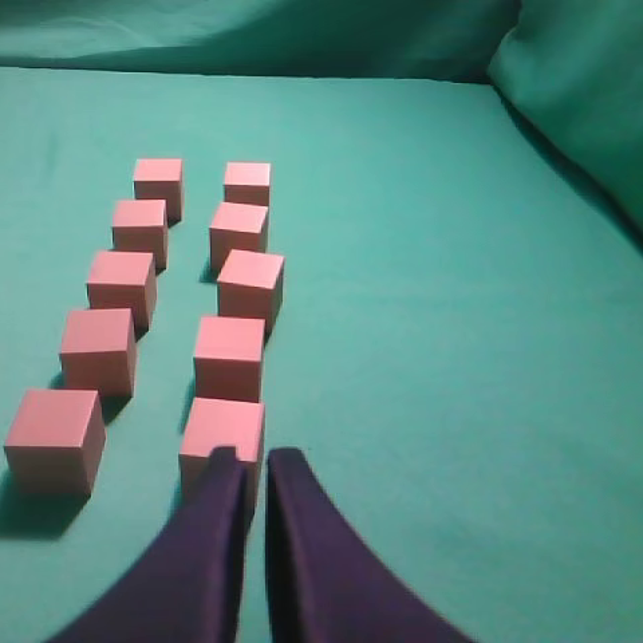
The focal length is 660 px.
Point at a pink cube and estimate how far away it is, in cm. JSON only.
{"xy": [56, 438], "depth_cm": 24.4}
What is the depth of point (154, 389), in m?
0.300
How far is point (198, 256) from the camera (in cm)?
39.2
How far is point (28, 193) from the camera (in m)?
0.444
